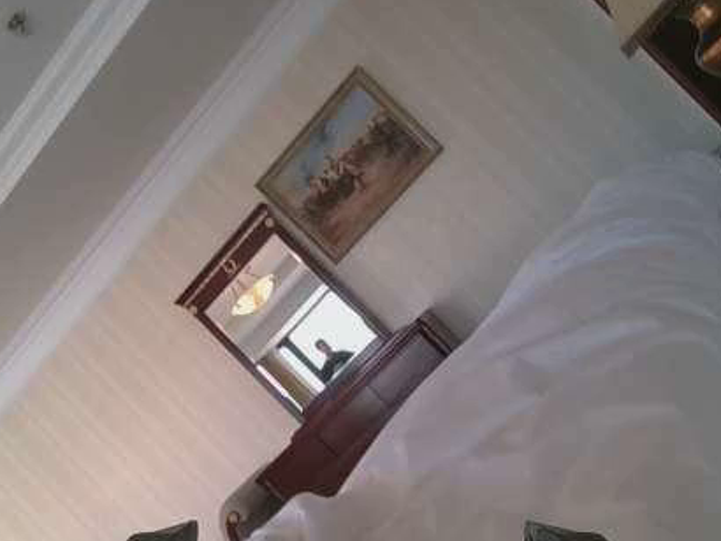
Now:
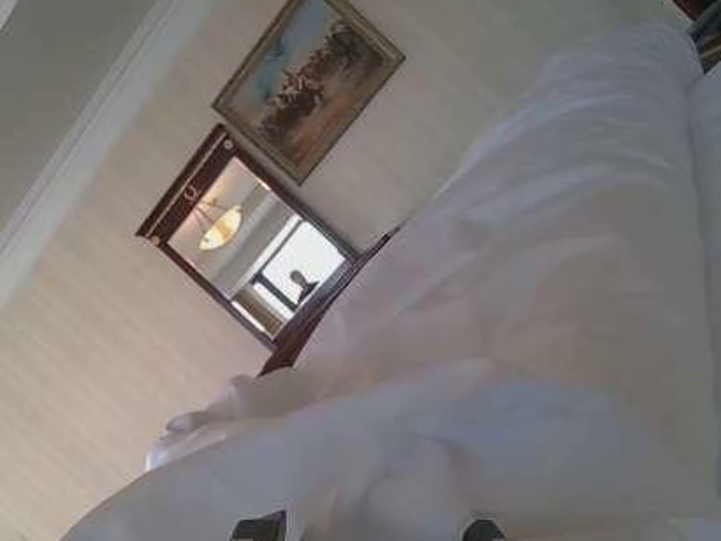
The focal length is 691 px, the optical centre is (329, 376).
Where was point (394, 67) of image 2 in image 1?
[432, 157]
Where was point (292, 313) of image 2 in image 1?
[321, 384]
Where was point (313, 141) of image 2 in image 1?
[351, 222]
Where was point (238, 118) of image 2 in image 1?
[280, 198]
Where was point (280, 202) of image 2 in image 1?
[313, 275]
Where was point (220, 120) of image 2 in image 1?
[263, 199]
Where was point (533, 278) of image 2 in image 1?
[594, 440]
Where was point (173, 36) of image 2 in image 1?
[222, 120]
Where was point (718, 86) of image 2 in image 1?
out of view
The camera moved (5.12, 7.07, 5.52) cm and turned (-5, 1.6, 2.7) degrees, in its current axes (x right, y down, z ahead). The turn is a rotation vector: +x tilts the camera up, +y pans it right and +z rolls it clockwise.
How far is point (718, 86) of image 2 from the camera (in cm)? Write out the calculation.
Match in image 1: out of view, so can't triangulate
Estimated depth: about 123.6 cm
